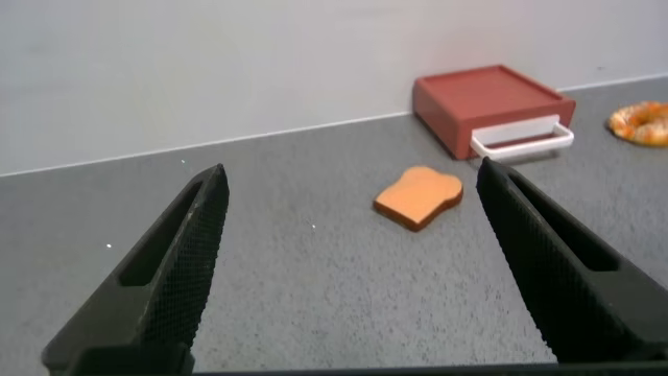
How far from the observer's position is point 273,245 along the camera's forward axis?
469 millimetres

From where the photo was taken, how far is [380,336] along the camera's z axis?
0.345m

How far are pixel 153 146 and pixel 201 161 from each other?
0.144 meters

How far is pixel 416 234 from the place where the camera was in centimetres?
45.5

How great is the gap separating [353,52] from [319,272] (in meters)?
0.454

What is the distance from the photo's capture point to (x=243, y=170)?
0.644 m

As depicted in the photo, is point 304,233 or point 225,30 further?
point 225,30

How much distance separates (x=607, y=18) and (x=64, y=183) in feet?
3.813

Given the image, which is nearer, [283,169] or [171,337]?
[171,337]

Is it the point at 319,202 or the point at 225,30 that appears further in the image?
the point at 225,30

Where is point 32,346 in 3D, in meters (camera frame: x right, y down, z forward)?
(-0.338, 0.183, 0.384)

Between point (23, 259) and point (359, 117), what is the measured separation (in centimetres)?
64.4

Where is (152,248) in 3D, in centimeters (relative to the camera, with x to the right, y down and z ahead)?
(-4.3, 1.5, 8.2)

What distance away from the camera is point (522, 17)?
0.663 metres

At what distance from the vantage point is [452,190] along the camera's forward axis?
1.582 ft

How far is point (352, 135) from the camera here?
70.3 centimetres

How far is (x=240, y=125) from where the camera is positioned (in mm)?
737

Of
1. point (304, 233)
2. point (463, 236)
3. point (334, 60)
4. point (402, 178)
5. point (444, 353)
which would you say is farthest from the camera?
point (334, 60)

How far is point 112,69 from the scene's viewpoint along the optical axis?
0.650 meters

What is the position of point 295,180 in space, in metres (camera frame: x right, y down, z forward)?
(-0.056, -0.012, 0.595)

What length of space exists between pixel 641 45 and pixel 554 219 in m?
0.927

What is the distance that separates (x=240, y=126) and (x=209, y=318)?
0.454m

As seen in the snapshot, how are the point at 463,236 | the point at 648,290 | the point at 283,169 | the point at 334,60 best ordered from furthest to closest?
the point at 334,60, the point at 283,169, the point at 463,236, the point at 648,290
